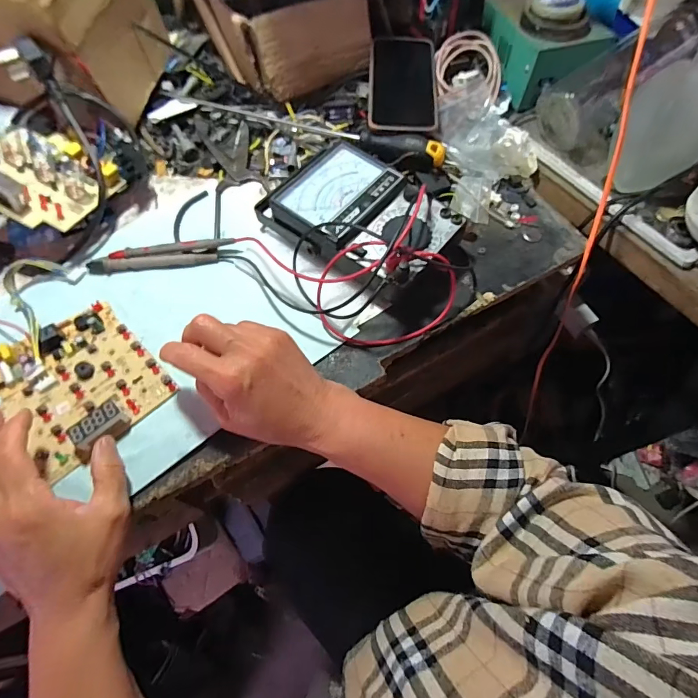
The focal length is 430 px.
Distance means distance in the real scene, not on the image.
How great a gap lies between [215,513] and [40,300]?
21.48 inches

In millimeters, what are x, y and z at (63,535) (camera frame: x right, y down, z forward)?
(-190, 125, 296)

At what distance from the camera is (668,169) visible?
43.2 cm

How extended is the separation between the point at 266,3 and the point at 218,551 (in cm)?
91.8

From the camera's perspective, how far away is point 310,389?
0.34 metres

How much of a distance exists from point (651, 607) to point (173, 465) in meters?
0.33

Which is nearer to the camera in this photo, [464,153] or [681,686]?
[681,686]

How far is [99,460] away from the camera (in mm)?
330

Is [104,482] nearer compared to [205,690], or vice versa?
[104,482]

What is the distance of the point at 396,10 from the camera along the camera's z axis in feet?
1.83

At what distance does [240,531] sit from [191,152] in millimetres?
646

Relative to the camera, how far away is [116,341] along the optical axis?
16.00 inches

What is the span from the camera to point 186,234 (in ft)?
1.56

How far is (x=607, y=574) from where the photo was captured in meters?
0.20

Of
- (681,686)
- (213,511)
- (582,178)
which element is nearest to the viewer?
(681,686)

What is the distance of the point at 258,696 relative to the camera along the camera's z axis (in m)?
0.93

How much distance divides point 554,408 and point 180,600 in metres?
0.81

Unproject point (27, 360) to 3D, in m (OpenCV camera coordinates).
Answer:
(-0.279, 0.011, 0.393)

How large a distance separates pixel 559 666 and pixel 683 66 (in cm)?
49.9

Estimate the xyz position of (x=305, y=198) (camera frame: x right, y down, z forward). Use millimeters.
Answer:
(-41, -148, 434)

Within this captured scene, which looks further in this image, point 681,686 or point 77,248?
point 77,248

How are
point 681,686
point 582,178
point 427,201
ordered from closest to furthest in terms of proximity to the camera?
point 681,686
point 427,201
point 582,178

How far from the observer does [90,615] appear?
0.982 ft
